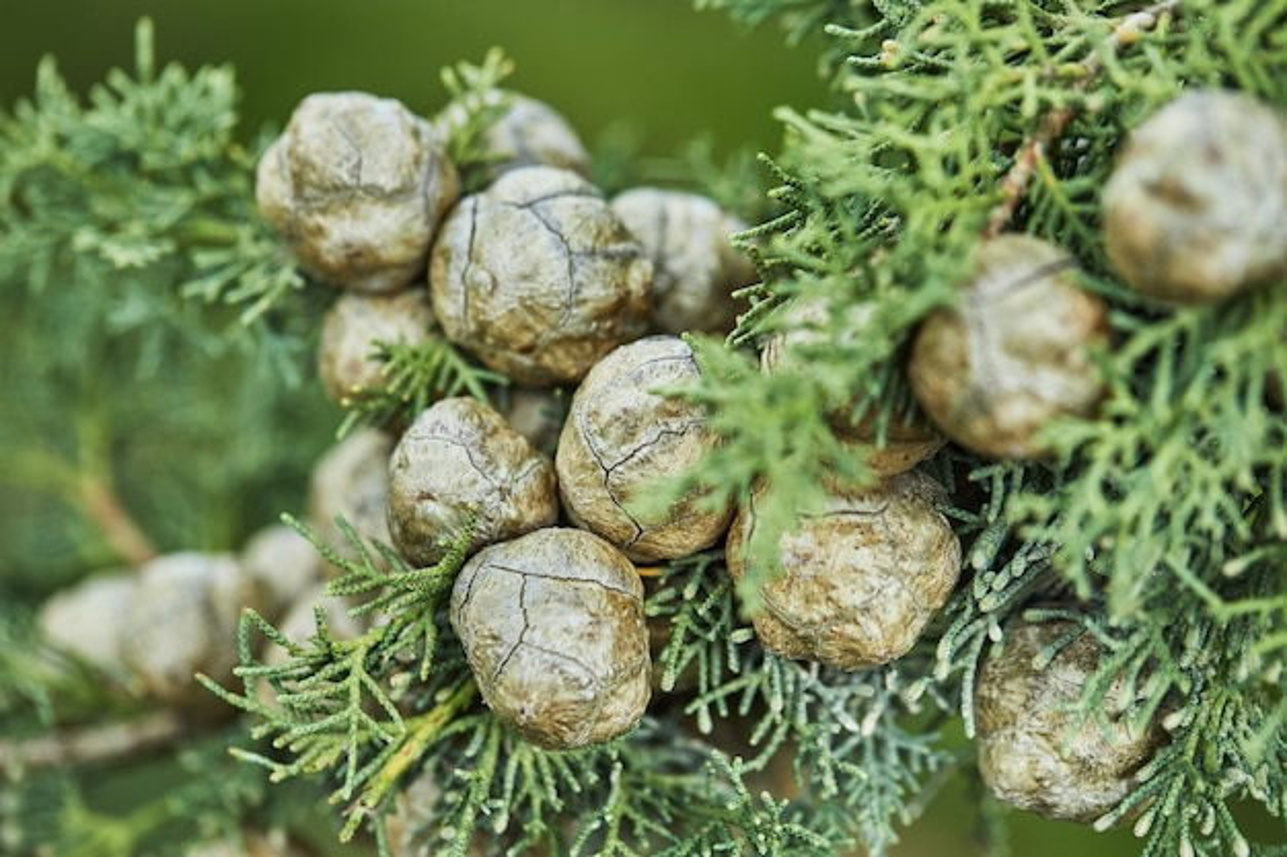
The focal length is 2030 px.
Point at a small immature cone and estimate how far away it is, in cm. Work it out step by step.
Location: (854, 574)
Opposite edges: (753, 617), (952, 533)
Apparent size = √((952 - 753)² + (617 - 533)²) = 216 px
Physical size ≈ 2.8 cm
Depth = focal length · physical size / apparent size = 2030 · 2.8 / 216 = 26.3 cm
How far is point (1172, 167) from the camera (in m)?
0.23
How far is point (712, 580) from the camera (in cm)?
28.2
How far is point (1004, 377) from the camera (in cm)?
23.8
